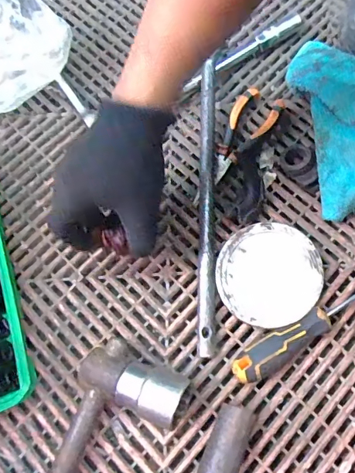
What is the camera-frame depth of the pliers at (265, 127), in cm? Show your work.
Edges: (261, 96), (214, 183)
True size across the line of sight ~ 11.0 cm
Size in the image = sqrt((261 - 214)**2 + (183 - 96)**2) = 99 px
Focal length ~ 440 px
Depth = focal length * true size / size in the image = 440 * 11.0 / 99 = 48.9 cm
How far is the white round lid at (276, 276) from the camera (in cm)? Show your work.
Edges: (215, 275), (324, 275)
True size across the line of sight ~ 10.9 cm
Size in the image = 324 - 215 = 109 px
Depth = focal length * true size / size in the image = 440 * 10.9 / 109 = 44.0 cm
